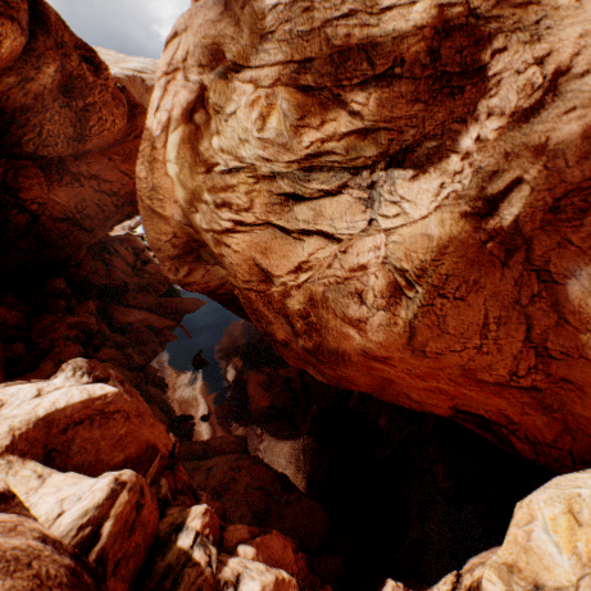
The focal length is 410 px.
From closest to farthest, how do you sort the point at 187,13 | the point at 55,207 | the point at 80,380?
the point at 80,380 < the point at 187,13 < the point at 55,207

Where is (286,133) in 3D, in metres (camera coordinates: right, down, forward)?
(-0.34, -6.32, 15.63)

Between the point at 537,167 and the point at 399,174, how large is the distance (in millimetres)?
4295

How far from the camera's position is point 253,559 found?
11.7 metres

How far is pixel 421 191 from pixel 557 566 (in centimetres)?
1050

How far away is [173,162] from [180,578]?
15055 mm

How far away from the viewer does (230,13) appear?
16.8m

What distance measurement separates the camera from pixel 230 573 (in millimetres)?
10627

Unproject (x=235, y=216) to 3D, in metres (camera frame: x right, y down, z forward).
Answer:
(-2.42, -3.26, 16.47)

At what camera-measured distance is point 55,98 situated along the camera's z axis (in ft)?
90.0

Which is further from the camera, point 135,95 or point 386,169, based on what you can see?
point 135,95

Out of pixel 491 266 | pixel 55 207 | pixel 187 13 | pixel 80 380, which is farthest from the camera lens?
pixel 55 207

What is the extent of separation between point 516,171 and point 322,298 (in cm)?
759

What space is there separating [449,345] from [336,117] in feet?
30.0

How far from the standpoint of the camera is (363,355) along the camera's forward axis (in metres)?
14.9

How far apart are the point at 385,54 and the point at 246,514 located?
20.5 meters

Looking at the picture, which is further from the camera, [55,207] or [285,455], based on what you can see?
[55,207]

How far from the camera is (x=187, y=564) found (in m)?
10.3

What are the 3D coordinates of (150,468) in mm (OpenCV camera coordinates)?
(-4213, 5005, 12392)

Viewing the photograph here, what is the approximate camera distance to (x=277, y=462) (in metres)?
29.8

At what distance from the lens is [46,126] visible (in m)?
27.9

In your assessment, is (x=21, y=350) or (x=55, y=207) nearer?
(x=21, y=350)

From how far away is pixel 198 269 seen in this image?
69.6 feet
